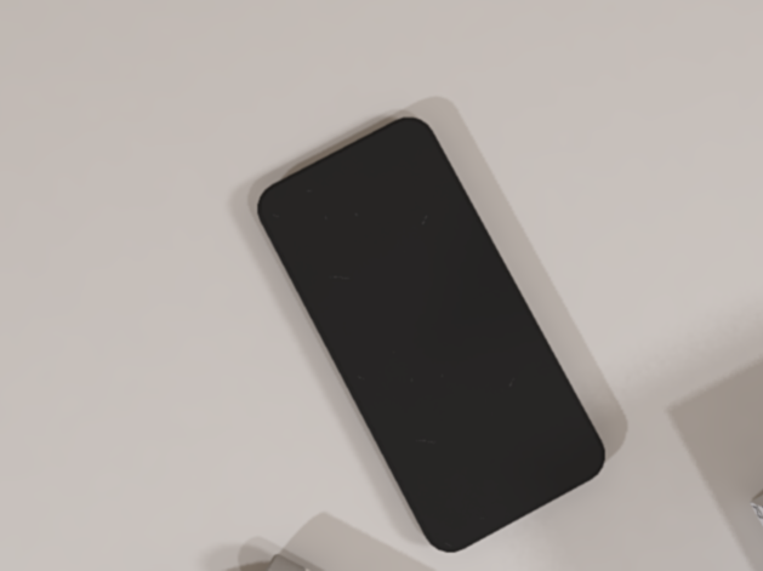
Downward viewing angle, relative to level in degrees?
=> ~85°
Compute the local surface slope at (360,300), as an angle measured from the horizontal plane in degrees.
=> ~0°
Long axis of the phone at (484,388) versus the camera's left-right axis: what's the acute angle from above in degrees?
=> ~62°
